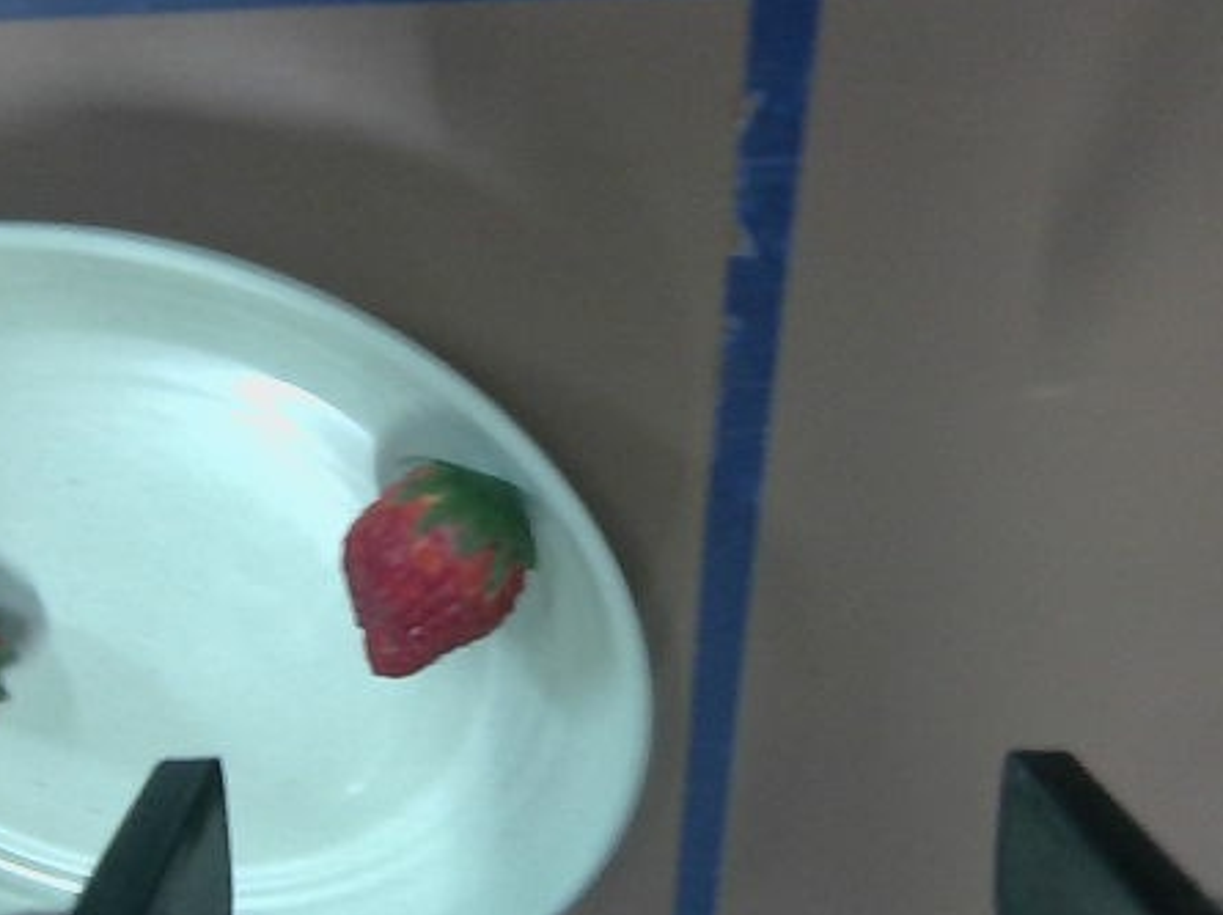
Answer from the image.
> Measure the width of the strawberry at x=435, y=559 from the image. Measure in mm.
31
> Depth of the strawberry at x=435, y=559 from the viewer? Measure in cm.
20.9
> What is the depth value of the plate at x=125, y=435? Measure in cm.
21.9
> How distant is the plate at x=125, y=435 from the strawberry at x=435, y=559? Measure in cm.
5.8
